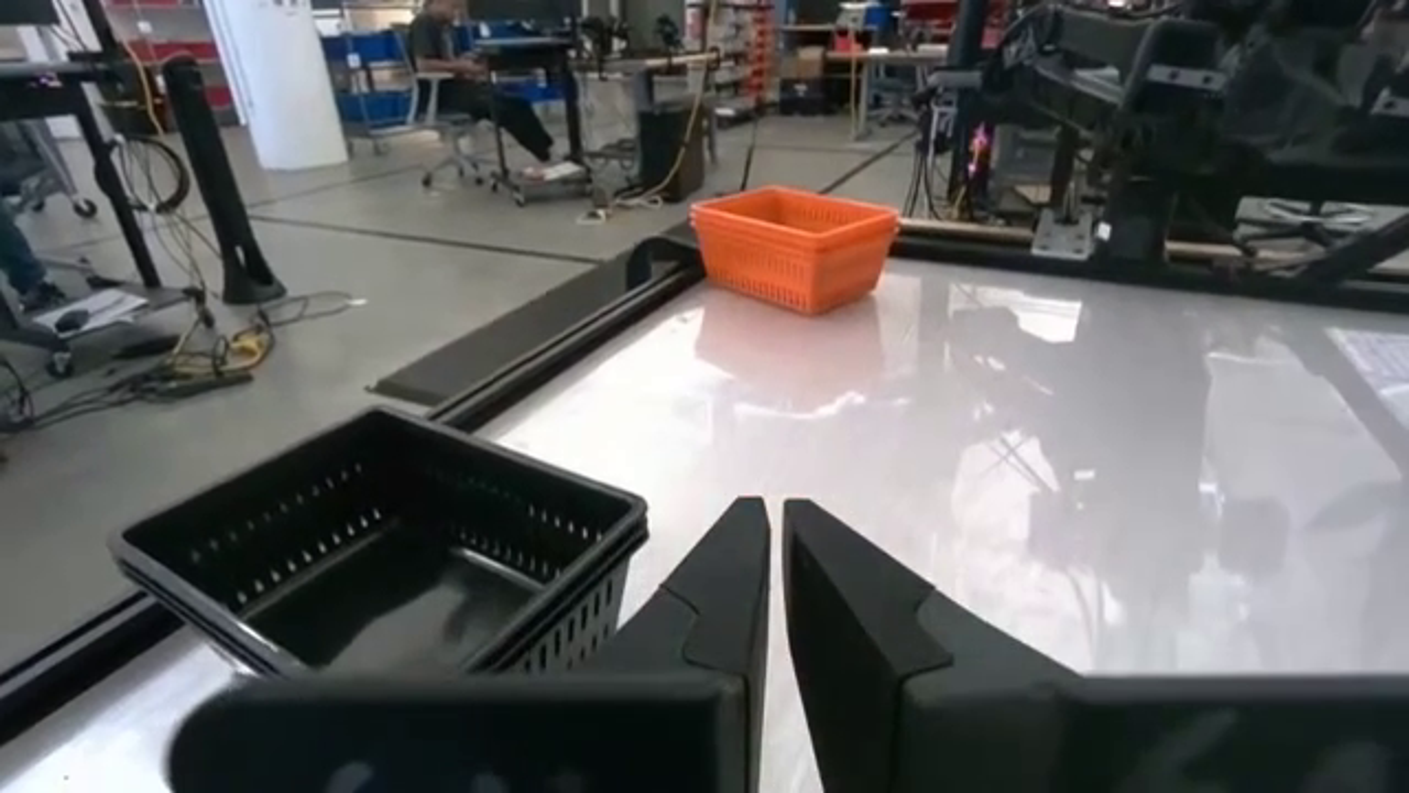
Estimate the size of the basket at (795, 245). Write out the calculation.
Real size ≈ 17.9 cm
Edges: (698, 232), (882, 267)
Size in pixels = √((882 − 698)² + (267 − 232)²) = 187 px
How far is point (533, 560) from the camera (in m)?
0.348
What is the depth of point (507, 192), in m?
3.764
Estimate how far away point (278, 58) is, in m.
3.769
